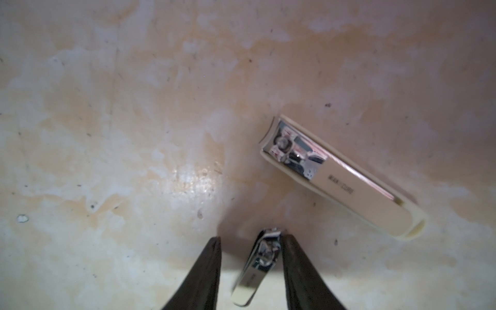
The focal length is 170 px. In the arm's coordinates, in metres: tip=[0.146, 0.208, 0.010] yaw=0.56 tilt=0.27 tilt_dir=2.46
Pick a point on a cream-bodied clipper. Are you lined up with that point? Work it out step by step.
Cream-bodied clipper: pixel (346, 177)
Spot straight below the gripper: (248, 249)
Offset right in the picture ≈ 0.042 m
Offset up in the picture ≈ 0.044 m
Picture right, in the arm's axes = (cos(yaw), sin(yaw)) = (cos(0.56), sin(0.56)) = (0.847, 0.531)
Picture up, in the arm's axes = (-sin(yaw), cos(yaw)) = (-0.531, 0.847)
Move = offset right · picture right + offset up · picture up = 0.042 · (0.847, 0.531) + 0.044 · (-0.531, 0.847) = (0.012, 0.060) m
Goal = tip + move = (0.146, 0.208) + (0.012, 0.060) = (0.158, 0.268) m
Distance to move = √(0.012² + 0.060²) = 0.061 m
Lined up (within 0.02 m)? 0.061 ≥ 0.02, so no
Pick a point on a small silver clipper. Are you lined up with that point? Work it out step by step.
Small silver clipper: pixel (262, 260)
Spot straight below the gripper: (248, 249)
Offset right in the picture ≈ 0.008 m
Offset up in the picture ≈ -0.003 m
Picture right, in the arm's axes = (cos(yaw), sin(yaw)) = (cos(0.56), sin(0.56)) = (0.847, 0.531)
Picture up, in the arm's axes = (-sin(yaw), cos(yaw)) = (-0.531, 0.847)
Move = offset right · picture right + offset up · picture up = 0.008 · (0.847, 0.531) + (-0.003) · (-0.531, 0.847) = (0.008, 0.002) m
Goal = tip + move = (0.146, 0.208) + (0.008, 0.002) = (0.154, 0.210) m
Distance to move = √(0.008² + 0.002²) = 0.008 m
Lined up (within 0.02 m)? 0.008 < 0.02, so yes
